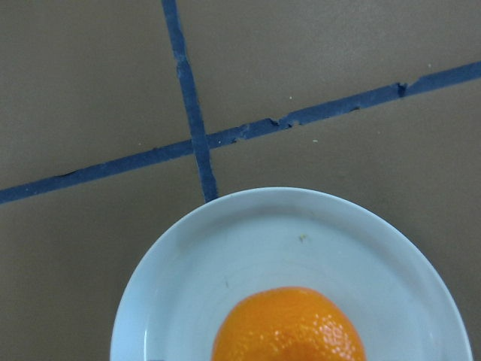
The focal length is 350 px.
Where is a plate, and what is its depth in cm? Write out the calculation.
Pixel: (252, 241)
Edge pixels: (133, 274), (437, 274)
Size in the image = 437 - 133 = 304 px
Physical size ≈ 16.3 cm
Distance from the camera = focal length · physical size / size in the image = 350 · 16.3 / 304 = 18.8 cm
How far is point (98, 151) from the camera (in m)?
0.237
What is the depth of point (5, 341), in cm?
22.9
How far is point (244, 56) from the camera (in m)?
0.228
